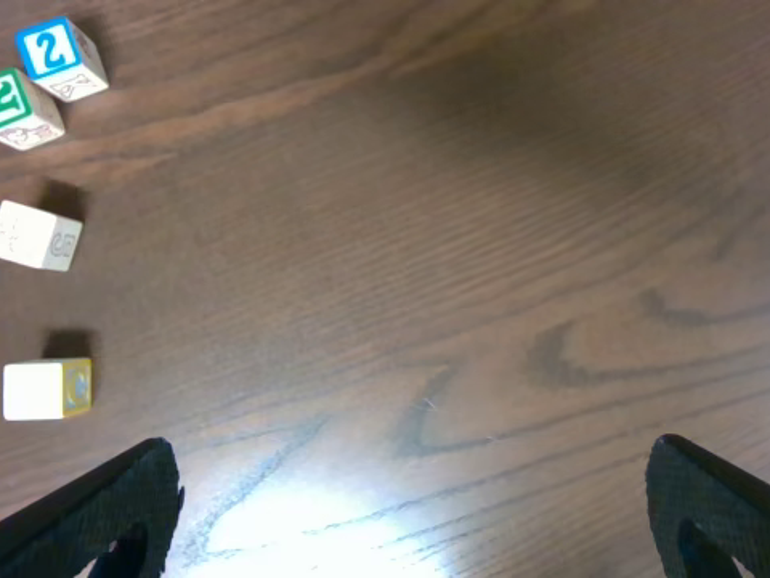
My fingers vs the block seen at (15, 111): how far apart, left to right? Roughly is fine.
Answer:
215 millimetres left
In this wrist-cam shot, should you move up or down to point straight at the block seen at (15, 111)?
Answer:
up
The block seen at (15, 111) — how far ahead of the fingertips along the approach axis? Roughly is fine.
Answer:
224 millimetres
